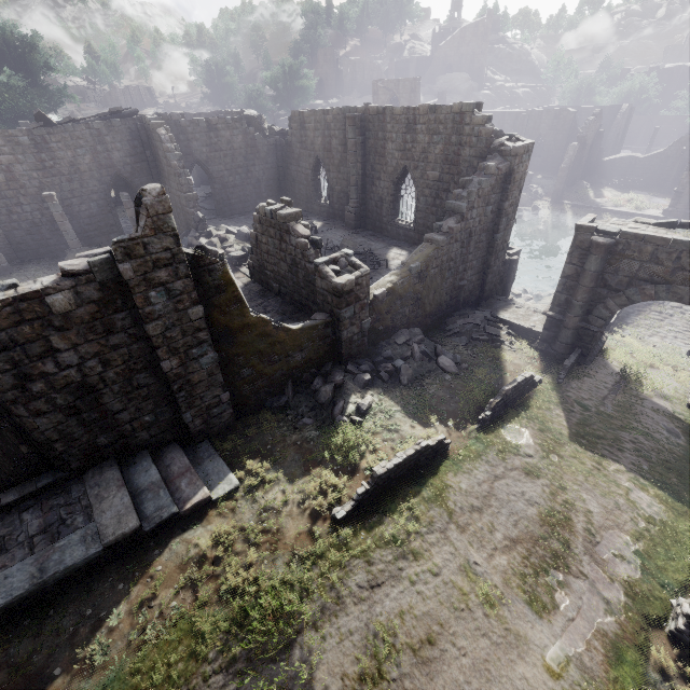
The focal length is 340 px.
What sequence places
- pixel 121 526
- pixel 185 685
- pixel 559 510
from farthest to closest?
pixel 559 510, pixel 121 526, pixel 185 685

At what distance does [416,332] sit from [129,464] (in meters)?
11.1

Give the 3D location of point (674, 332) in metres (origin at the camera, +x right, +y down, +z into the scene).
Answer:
(18.47, -0.70, 19.34)

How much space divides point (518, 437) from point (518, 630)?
522cm

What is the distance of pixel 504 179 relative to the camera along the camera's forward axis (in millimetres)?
15164

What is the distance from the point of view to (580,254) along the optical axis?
13.2 m

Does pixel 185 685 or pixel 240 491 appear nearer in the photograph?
pixel 185 685

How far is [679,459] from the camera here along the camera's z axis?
10.3 meters

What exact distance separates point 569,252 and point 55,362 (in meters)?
16.6

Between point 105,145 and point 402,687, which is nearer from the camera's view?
point 402,687

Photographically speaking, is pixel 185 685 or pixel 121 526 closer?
pixel 185 685

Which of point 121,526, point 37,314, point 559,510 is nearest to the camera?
point 37,314

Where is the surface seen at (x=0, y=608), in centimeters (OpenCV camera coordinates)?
(-646, 495, 647)

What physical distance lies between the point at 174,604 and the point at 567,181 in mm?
52129

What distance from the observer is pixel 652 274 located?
1191cm

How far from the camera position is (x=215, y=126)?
2445 centimetres

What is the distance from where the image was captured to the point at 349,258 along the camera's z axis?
12.0m

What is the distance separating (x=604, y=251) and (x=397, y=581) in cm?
1285

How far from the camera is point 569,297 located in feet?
46.3

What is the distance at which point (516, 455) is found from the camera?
391 inches

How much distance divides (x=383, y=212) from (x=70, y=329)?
18520mm

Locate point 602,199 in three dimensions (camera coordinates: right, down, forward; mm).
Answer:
(28089, -15841, 37688)

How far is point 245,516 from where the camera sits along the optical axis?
8508mm
